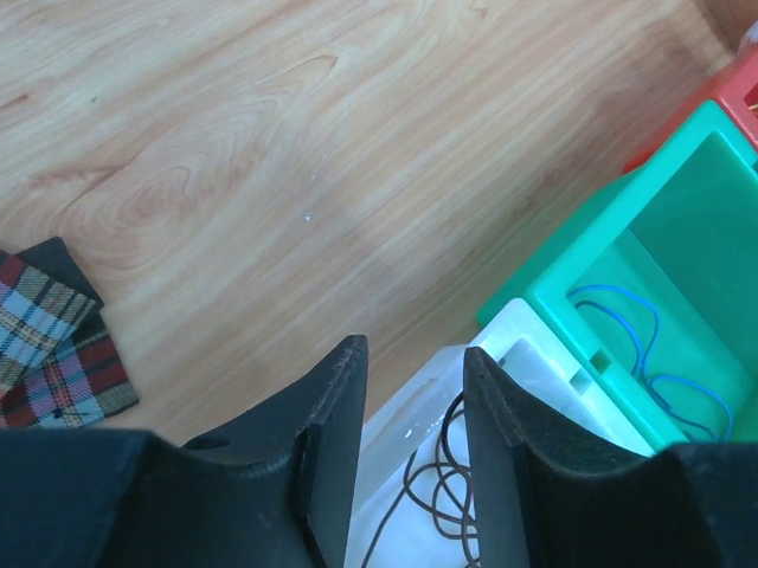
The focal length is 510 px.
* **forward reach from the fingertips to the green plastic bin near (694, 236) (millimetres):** 96
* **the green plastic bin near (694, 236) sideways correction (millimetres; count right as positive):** 131
